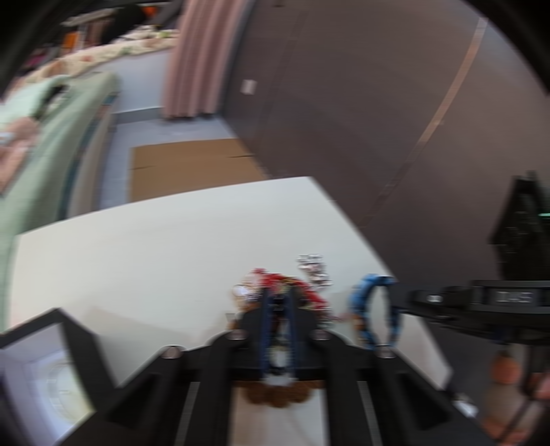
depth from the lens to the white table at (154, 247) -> 18 centimeters.
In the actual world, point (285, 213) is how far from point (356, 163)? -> 49 centimeters.
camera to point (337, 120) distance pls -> 63 centimeters.
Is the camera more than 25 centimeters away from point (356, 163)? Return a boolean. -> True
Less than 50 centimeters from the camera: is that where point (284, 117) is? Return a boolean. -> False
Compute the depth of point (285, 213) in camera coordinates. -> 26 centimeters.
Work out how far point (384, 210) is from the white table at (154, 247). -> 61 centimeters.
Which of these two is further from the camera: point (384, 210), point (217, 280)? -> Point (384, 210).
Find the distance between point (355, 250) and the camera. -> 25 centimeters.
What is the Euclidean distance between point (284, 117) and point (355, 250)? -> 83 centimeters.
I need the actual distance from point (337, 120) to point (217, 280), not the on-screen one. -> 69 centimeters.
